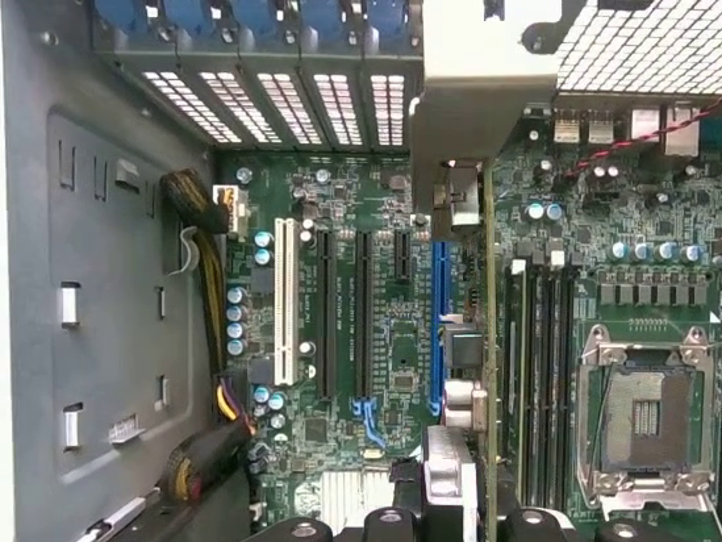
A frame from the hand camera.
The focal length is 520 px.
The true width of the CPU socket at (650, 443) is 7.8 centimetres.
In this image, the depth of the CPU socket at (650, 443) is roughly 28.7 centimetres.
